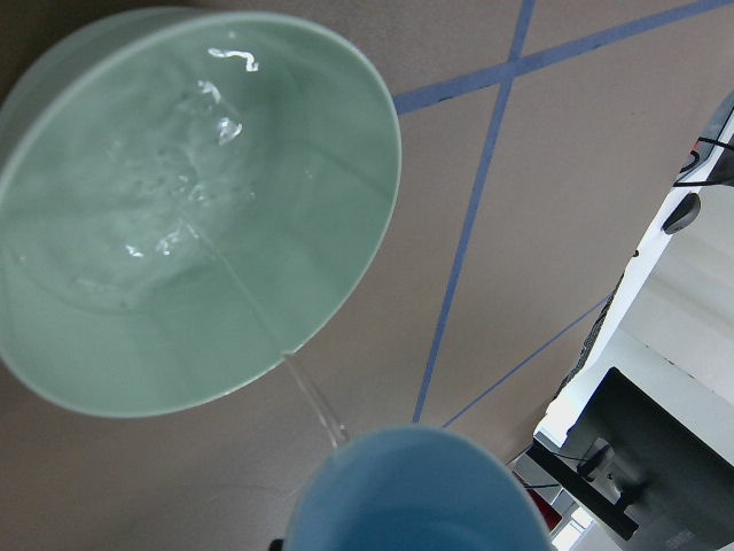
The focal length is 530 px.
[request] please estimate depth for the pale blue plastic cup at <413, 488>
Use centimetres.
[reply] Maybe 16.6 centimetres.
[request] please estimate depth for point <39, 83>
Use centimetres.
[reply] Maybe 11.5 centimetres.
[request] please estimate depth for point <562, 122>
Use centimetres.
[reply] Maybe 33.5 centimetres.
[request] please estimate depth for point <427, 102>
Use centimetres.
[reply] Maybe 23.7 centimetres.
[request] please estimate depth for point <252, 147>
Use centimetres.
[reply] Maybe 18.2 centimetres.
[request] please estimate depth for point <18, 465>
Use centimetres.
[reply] Maybe 19.9 centimetres.
